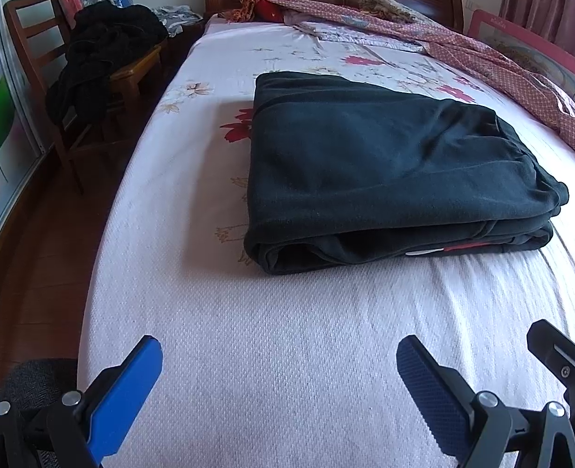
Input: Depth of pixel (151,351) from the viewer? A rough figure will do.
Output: Pixel (151,351) sits about 9 cm away.
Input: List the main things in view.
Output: Bed, floral sheet, folded dark cloth, patterned cloth, wooden chair, dark clothing, gripper fingers
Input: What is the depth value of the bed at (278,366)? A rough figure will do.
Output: The bed at (278,366) sits about 14 cm away.
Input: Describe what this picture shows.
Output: A robot gripper's fingers reach over a bed with a pale floral sheet, on which a folded dark cloth lies, with a wooden chair in the background.
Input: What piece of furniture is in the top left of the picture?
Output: It is a wooden chair with dark fabric piled on it.
